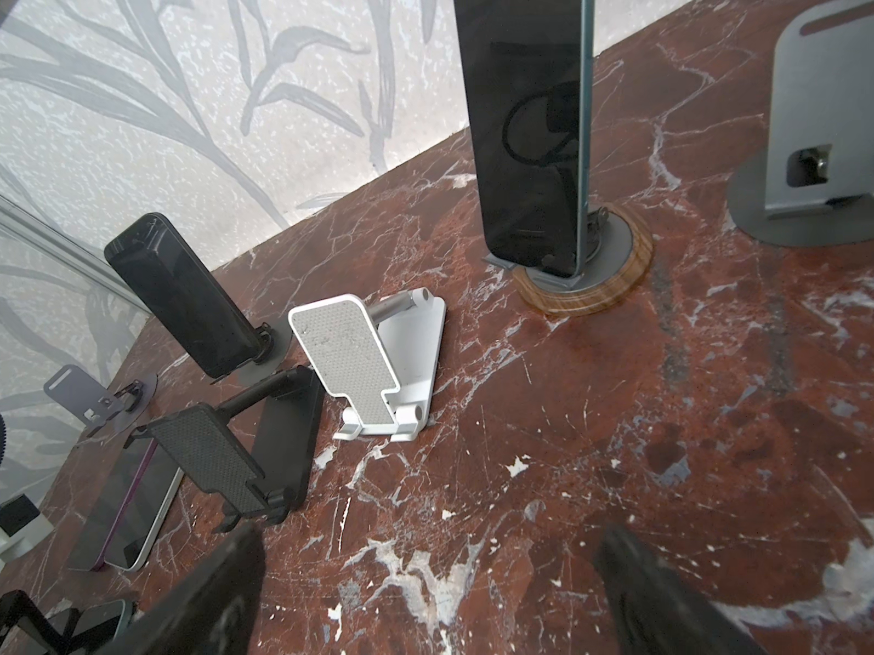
How far is the round-based stand @ (617, 267) displaced sideways from the gripper fingers? Roughly is fine.
13 cm right.
What's the left-right separation from the fingertips to the phone @ (149, 254)? Roughly is fine.
24 cm left.
Is the white stand @ (372, 349) beyond where the jaws end up after a 6 cm advance along their pointing direction? Return a boolean.
True
Please estimate how far the phone @ (149, 254) lies ahead of the gripper tips along its pointing axis. Roughly is fine.
26 cm.
I need the approach-axis distance from the fingertips to the grey stand @ (854, 169). Roughly is fine.
12 cm.
What's the remaining forward stroke to the round-based stand @ (617, 267)? Roughly is fine.
17 cm.
left or right of the gripper, the grey stand @ (854, 169)?
Right.
